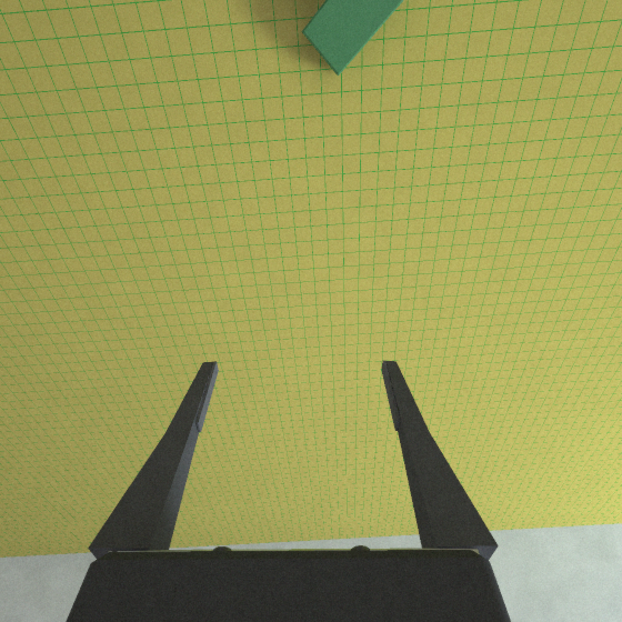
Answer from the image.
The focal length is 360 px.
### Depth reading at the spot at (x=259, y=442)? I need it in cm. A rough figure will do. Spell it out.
Forty-four centimetres.

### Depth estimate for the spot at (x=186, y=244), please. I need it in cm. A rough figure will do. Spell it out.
Twenty-eight centimetres.

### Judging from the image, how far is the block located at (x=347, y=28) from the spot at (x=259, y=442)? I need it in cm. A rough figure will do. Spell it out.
Forty centimetres.

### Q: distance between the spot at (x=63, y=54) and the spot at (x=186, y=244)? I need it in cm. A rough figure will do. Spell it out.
Thirteen centimetres.

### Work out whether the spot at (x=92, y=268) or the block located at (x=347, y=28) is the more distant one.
The spot at (x=92, y=268).

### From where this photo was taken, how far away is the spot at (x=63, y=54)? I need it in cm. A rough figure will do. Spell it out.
Twenty-one centimetres.

